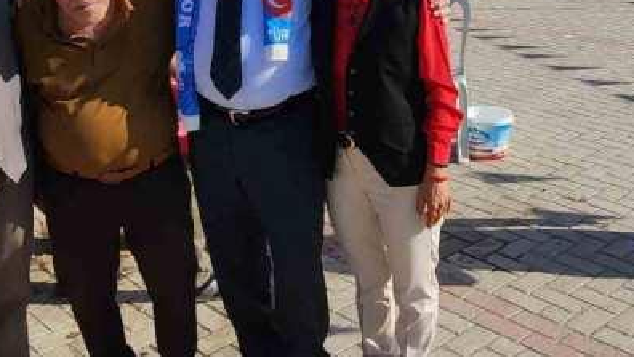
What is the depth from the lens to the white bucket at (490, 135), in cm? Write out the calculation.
Edge pixels: (490, 105), (490, 160)
Actual size across the line of sight ≈ 32.3 cm
Size in pixels = 160 − 105 = 55 px
Focal length ≈ 880 px
Depth = focal length × actual size / size in pixels = 880 × 32.3 / 55 = 516.8 cm
